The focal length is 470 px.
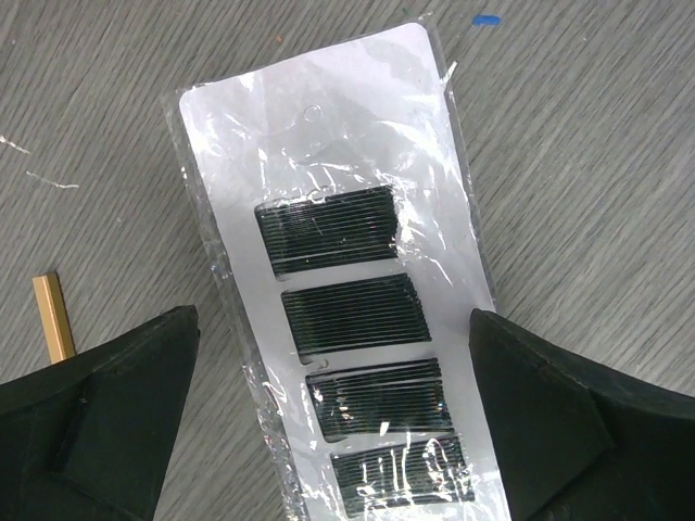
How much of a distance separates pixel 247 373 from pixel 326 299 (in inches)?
1.59

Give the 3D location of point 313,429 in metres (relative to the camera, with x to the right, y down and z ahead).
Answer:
(-0.012, 0.059, 0.164)

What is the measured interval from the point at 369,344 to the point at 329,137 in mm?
68

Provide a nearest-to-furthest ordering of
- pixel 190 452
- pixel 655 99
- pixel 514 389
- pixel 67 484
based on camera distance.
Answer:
pixel 67 484
pixel 514 389
pixel 655 99
pixel 190 452

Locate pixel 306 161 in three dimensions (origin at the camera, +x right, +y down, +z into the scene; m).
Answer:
(-0.013, -0.032, 0.149)

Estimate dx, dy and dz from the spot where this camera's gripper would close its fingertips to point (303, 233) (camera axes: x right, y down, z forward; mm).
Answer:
(-10, -27, 3)

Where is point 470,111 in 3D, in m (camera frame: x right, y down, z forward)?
(0.038, -0.046, 0.144)

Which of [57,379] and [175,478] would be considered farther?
[175,478]

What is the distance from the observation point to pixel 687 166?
14.0cm

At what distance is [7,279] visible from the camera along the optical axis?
17.0 cm

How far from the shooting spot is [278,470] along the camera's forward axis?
168 mm

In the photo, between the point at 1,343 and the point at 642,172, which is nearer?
the point at 642,172

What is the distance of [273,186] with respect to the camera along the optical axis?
152 mm

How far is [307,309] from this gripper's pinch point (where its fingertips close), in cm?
1.2

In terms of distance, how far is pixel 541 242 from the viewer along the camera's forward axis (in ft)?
0.48

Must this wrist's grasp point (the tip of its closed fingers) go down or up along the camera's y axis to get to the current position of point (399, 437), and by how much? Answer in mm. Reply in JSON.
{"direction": "down", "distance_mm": 42}

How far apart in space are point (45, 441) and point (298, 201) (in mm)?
98

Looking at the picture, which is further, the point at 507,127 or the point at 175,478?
the point at 175,478

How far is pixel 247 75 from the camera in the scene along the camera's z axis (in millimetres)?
148

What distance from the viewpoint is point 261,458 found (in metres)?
0.17

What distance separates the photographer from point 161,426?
0.386 feet

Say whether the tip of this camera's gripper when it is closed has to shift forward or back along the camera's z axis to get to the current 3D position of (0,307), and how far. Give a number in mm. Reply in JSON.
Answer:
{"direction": "forward", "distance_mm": 23}

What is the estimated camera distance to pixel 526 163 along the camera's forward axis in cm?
14.4

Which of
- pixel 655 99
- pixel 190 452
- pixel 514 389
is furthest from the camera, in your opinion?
pixel 190 452

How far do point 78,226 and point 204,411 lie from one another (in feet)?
0.26

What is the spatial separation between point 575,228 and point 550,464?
0.257ft

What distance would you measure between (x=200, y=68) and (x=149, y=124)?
1.00 inches
